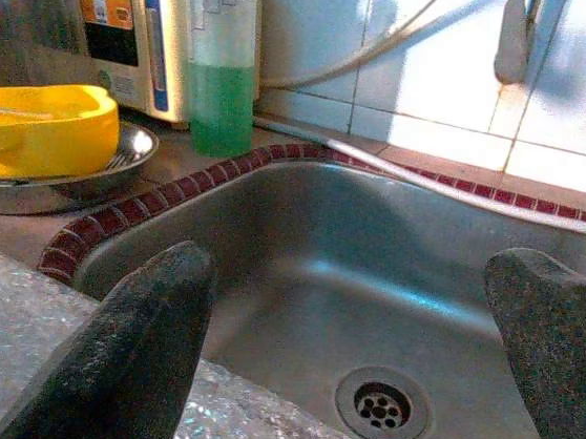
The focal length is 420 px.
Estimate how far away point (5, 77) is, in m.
0.410
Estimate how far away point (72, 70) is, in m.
0.425
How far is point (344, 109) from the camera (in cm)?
51.9
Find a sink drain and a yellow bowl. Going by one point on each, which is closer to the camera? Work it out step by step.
Sink drain: at (382, 404), depth ≈ 37.7 cm
Yellow bowl: at (69, 139), depth ≈ 27.7 cm
Depths: 27.7 < 37.7
Closer to the camera: yellow bowl
